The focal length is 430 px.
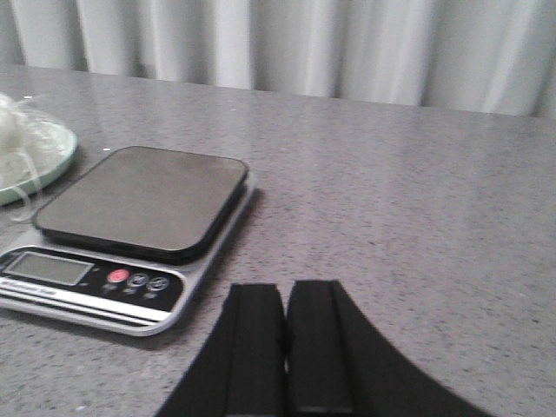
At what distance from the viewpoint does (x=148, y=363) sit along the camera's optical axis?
0.851 ft

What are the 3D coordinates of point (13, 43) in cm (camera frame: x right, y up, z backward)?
(-50.8, 30.0, -83.7)

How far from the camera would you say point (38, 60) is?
31.25 inches

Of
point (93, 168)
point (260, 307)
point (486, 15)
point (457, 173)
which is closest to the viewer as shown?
point (260, 307)

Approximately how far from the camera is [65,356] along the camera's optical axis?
0.263 m

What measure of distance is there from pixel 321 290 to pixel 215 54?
0.671 m

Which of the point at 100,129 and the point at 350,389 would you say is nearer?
the point at 350,389

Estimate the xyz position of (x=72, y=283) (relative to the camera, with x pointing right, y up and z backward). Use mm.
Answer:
(-134, -56, -284)

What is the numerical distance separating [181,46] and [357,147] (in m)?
0.380

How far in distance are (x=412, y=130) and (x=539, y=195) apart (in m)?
0.179

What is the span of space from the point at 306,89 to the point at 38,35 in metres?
0.499

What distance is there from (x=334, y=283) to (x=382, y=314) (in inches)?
8.04

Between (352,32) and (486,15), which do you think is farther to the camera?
(352,32)

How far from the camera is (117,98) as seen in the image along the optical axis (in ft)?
2.094

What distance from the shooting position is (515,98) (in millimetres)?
620

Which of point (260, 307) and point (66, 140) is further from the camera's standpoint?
point (66, 140)

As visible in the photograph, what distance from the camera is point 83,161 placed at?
47.5 cm

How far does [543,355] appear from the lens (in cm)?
27.0

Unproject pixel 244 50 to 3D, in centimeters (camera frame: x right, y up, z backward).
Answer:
(-4.9, 23.4, -68.1)

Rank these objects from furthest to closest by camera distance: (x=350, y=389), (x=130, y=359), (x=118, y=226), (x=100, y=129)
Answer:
(x=100, y=129)
(x=118, y=226)
(x=130, y=359)
(x=350, y=389)

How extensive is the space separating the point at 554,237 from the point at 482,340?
15.5 centimetres

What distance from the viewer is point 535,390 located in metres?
0.250

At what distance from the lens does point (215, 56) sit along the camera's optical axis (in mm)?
716
